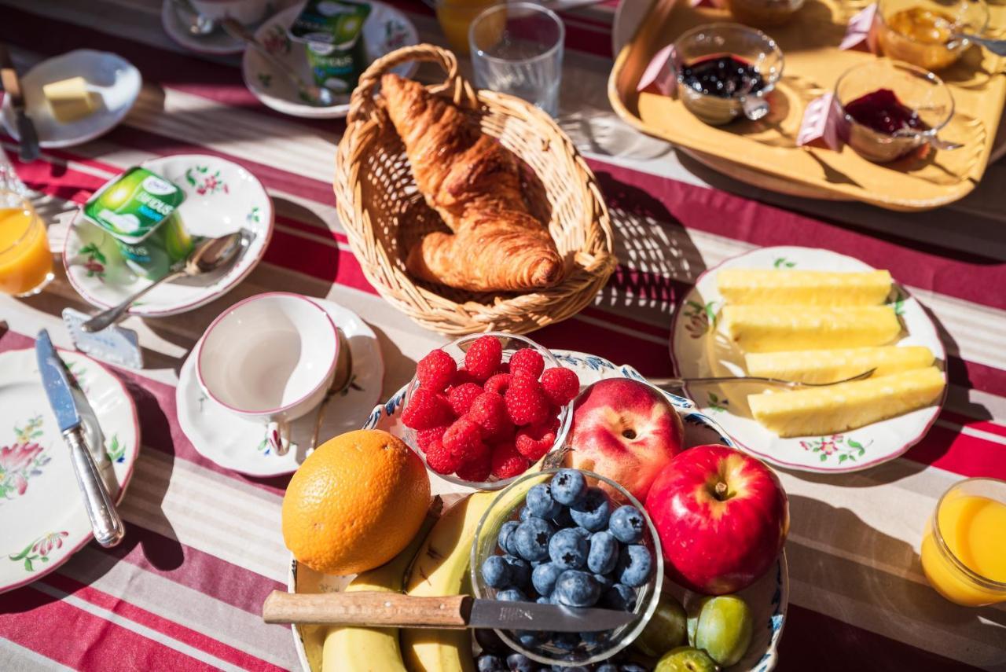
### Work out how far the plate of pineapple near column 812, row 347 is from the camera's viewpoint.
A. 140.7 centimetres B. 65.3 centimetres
B. 65.3 centimetres

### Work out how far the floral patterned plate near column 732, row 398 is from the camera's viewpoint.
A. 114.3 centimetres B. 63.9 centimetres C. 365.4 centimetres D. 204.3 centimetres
B. 63.9 centimetres

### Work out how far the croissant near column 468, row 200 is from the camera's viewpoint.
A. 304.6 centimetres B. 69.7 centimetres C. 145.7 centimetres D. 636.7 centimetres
B. 69.7 centimetres

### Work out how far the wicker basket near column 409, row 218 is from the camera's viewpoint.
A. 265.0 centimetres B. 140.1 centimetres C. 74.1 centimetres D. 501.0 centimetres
C. 74.1 centimetres

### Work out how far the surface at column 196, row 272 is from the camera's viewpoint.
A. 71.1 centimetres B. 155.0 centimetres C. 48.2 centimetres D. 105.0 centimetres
A. 71.1 centimetres

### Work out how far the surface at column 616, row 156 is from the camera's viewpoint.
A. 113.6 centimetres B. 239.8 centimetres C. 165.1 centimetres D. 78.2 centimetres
D. 78.2 centimetres

